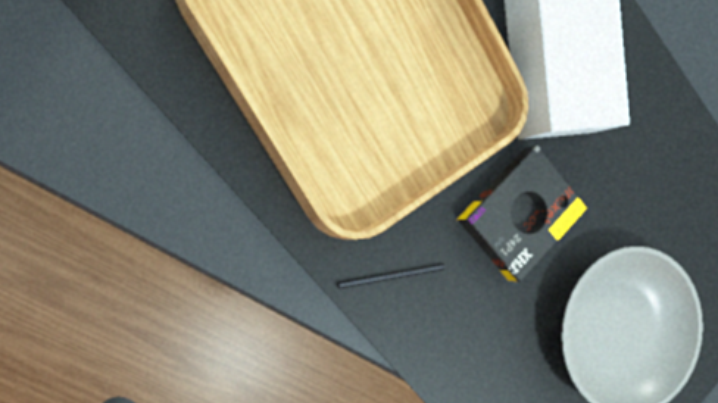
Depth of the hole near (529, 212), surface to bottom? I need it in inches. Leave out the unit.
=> 0.5
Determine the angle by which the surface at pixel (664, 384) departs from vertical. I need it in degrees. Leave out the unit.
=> 40
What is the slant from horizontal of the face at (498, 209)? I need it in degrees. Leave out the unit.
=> 0
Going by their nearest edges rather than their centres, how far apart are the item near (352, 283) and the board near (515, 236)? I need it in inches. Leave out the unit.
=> 1.0
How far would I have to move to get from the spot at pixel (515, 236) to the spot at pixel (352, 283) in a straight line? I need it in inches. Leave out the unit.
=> 4.2
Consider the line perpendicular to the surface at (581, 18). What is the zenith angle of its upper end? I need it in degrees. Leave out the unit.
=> 0
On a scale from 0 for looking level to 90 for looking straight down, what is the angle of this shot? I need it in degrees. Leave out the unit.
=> 69
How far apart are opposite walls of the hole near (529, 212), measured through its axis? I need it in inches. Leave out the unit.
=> 1.1
